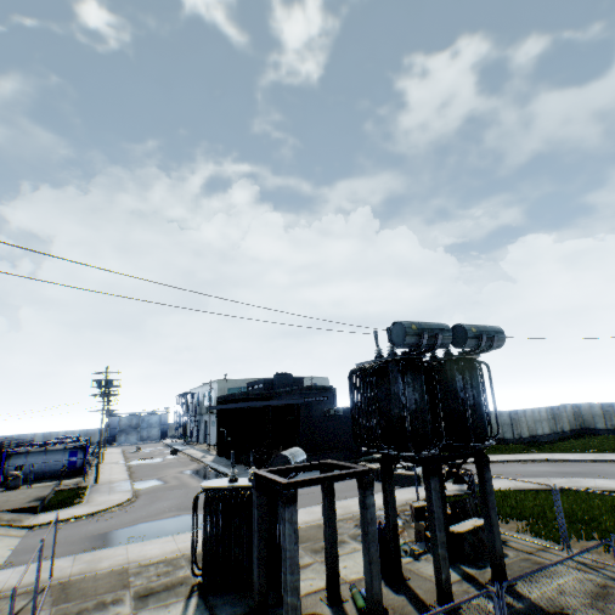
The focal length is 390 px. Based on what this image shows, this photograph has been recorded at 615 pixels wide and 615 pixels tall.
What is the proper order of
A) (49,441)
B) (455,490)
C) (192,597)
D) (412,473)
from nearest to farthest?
(192,597)
(455,490)
(412,473)
(49,441)

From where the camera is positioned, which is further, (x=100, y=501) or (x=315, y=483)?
(x=100, y=501)

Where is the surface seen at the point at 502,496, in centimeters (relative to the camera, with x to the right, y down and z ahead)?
(992, 961, 1920)

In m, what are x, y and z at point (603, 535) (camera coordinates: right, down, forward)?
(10.52, 8.12, 13.24)

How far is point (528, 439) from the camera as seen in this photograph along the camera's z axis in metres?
39.9

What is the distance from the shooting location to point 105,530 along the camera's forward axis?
21.2m

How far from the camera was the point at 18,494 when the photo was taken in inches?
1181

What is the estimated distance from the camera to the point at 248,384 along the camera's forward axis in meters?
51.1

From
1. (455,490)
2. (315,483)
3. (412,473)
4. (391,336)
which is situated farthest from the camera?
(412,473)

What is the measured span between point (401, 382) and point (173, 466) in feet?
133

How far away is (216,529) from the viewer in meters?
12.7

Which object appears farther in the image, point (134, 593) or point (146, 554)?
point (146, 554)

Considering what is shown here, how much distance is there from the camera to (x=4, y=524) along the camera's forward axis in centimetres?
2238

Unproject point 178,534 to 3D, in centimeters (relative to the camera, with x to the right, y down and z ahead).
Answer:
(-585, 1053, 1873)

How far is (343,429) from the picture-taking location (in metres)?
39.1

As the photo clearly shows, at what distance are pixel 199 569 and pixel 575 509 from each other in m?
15.8

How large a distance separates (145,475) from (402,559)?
32456 mm

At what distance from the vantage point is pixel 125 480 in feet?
117

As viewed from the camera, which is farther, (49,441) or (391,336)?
(49,441)

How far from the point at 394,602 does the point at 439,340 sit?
23.9 ft

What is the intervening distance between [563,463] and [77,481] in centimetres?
4118

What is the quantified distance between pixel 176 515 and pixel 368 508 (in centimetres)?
1708

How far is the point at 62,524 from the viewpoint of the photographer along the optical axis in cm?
2310
